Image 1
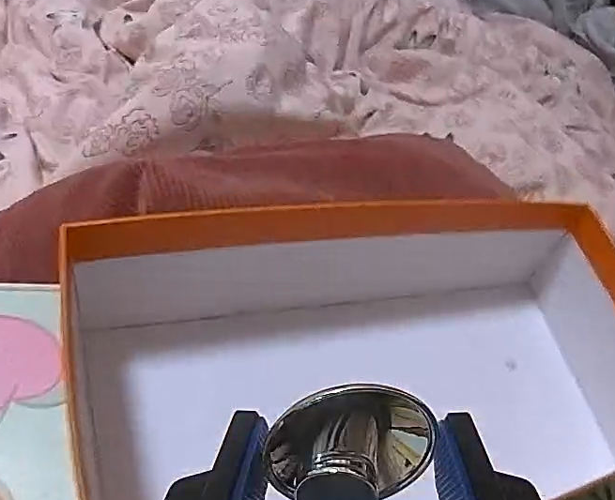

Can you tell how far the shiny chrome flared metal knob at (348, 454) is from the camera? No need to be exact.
114 millimeters
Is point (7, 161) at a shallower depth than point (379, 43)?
Yes
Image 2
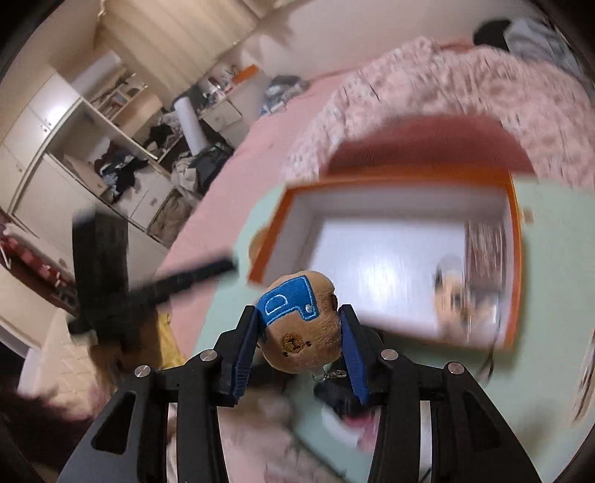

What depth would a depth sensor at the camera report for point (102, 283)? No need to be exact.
130 millimeters
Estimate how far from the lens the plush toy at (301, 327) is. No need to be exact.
107 millimeters
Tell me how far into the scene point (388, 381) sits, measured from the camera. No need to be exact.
63 millimeters
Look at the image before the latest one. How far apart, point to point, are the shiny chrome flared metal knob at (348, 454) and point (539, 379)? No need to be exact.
190 millimeters
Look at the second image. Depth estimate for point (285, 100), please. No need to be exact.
1206 millimeters
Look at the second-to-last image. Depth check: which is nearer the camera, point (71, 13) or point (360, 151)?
Point (360, 151)
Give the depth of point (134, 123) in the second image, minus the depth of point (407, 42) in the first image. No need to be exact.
726 millimeters
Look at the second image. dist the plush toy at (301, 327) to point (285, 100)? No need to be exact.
1480 millimeters
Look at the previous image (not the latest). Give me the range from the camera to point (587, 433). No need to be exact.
254 millimeters
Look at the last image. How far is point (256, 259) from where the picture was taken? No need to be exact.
245 millimeters
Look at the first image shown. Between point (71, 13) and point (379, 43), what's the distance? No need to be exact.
434 millimeters
